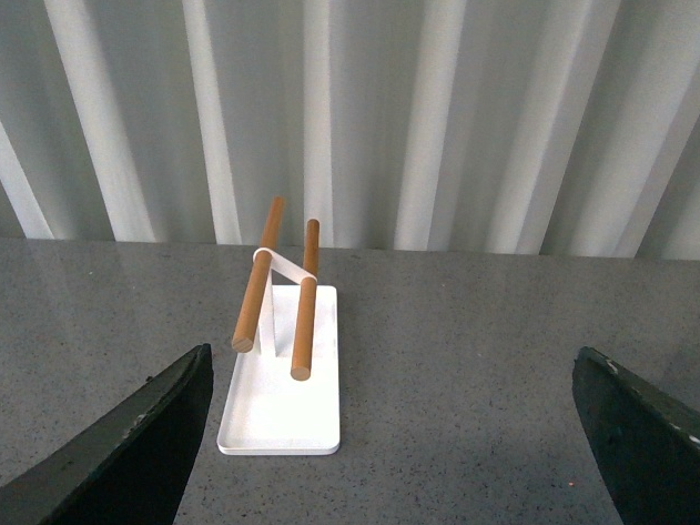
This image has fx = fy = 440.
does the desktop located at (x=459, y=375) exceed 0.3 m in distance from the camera yes
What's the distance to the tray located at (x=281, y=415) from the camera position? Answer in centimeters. It's about 41.4 cm away.
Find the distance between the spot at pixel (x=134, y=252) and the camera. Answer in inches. It's 26.4 in away.
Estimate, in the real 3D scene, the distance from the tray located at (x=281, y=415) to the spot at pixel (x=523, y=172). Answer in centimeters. About 48.2 cm apart.
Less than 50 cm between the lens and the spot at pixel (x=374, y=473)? yes
